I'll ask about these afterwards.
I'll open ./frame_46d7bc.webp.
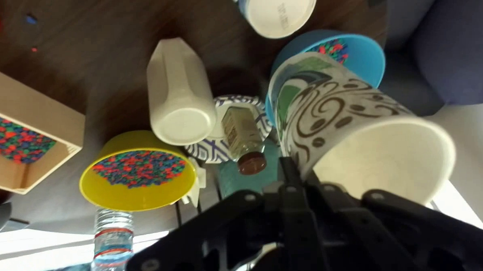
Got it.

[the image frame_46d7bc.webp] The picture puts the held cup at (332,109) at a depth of 14.9 cm.
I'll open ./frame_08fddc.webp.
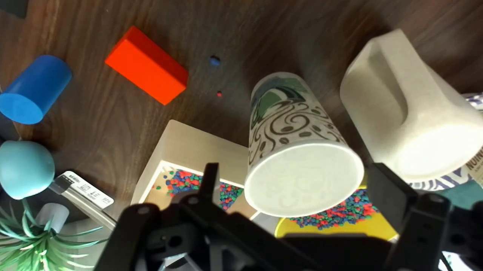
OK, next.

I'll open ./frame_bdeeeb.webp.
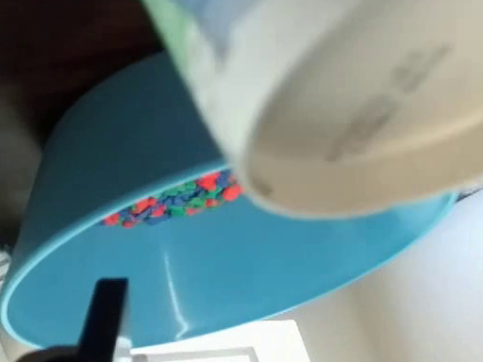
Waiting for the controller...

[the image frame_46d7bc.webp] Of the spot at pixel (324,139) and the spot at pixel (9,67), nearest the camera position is the spot at pixel (324,139).
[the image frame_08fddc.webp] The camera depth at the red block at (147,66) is 22.0 cm.
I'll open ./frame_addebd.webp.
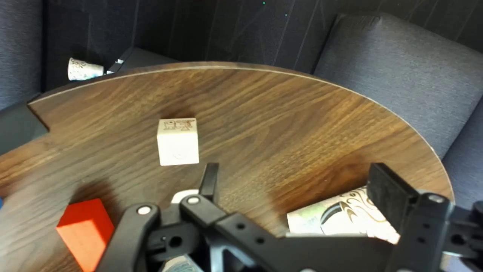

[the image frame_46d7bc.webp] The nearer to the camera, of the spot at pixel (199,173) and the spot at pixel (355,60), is the spot at pixel (355,60).
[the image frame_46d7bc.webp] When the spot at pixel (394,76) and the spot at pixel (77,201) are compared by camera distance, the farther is the spot at pixel (394,76).
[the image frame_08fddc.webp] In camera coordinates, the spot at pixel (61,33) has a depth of 23.5 cm.
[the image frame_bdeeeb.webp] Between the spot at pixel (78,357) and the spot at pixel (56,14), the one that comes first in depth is the spot at pixel (78,357).
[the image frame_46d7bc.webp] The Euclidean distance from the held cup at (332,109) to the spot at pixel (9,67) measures 37.6 cm.
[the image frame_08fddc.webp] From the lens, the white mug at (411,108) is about 19.3 cm away.
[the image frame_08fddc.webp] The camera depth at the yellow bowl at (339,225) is 42.4 cm.
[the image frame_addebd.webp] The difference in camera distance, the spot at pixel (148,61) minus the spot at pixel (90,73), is -17.7 cm.
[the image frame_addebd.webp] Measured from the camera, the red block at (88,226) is 23.3 cm away.
